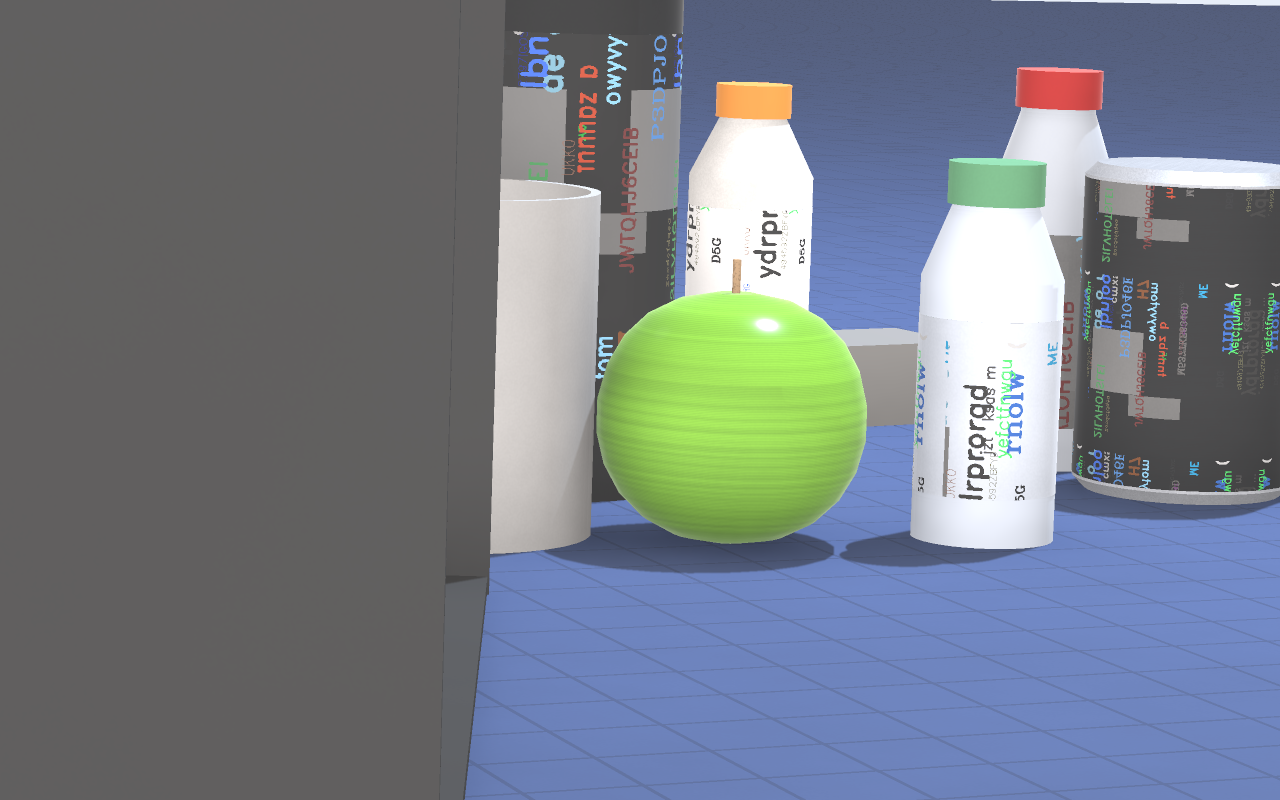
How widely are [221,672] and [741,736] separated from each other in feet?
1.115

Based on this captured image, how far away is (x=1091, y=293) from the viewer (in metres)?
1.352

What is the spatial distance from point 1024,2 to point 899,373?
16.514 feet

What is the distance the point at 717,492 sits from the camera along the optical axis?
3.940 ft

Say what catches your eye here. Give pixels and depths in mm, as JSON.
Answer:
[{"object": "can", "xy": [1179, 331], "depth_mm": 1330}]

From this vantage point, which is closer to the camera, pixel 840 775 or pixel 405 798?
pixel 405 798

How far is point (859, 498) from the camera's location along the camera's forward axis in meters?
1.331

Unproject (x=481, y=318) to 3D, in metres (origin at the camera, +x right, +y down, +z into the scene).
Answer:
(-0.044, -0.023, 1.126)

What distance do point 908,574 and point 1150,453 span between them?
17.5 centimetres

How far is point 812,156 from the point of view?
2891 mm

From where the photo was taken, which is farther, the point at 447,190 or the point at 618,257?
the point at 618,257

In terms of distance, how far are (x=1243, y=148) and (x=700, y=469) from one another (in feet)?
6.538

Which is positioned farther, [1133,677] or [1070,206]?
[1070,206]

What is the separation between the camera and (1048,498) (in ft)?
4.099

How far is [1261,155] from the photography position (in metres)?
3.055

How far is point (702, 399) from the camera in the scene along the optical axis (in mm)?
1196

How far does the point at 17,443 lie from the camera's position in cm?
63.2

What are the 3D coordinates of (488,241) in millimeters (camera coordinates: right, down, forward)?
(-42, -44, 1123)
